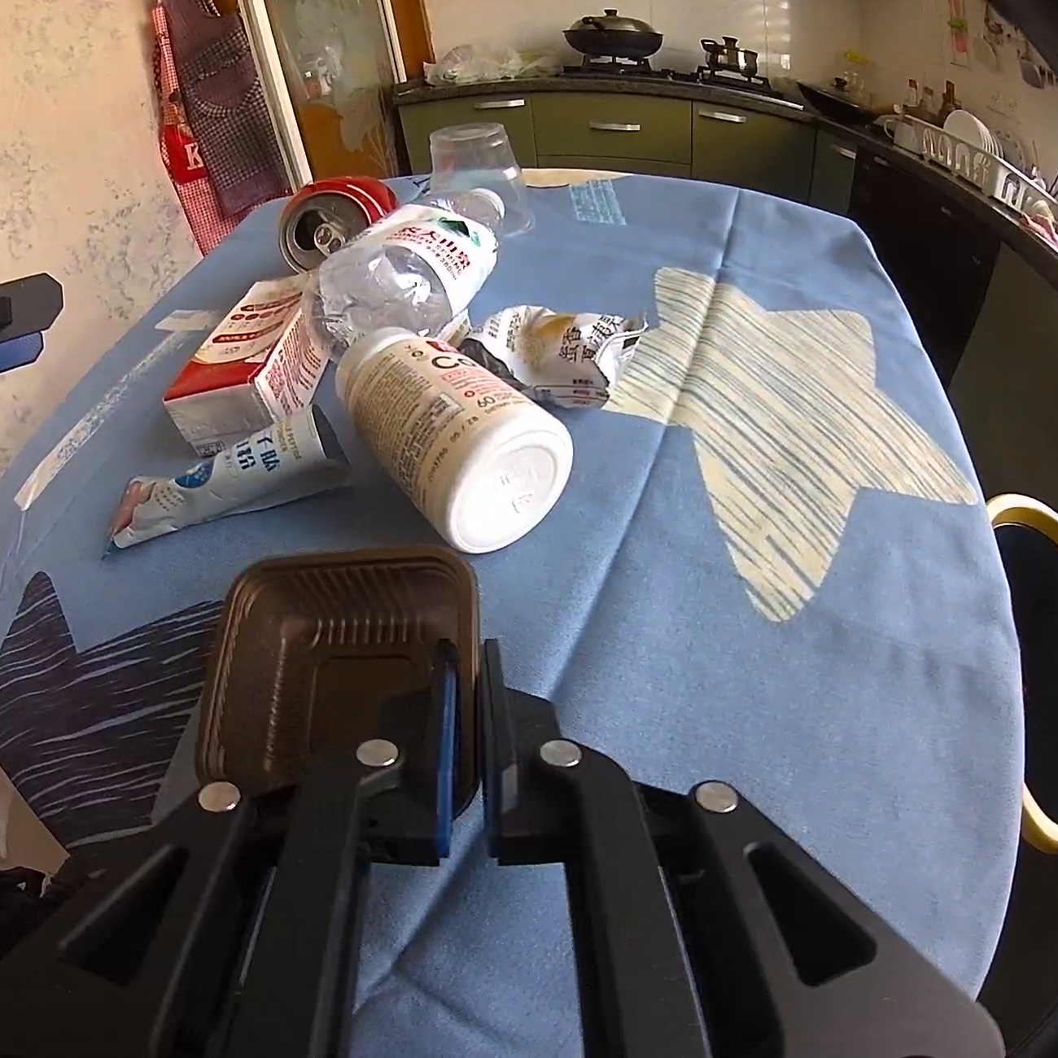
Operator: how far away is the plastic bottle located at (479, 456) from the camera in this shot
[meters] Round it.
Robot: 0.12 m
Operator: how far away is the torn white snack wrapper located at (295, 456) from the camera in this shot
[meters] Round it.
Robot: 0.15 m
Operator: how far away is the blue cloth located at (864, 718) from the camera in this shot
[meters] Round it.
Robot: 0.10 m
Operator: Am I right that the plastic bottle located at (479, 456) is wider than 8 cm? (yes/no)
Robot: No
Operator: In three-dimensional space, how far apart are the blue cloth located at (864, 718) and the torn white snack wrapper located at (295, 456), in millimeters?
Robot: 193 mm
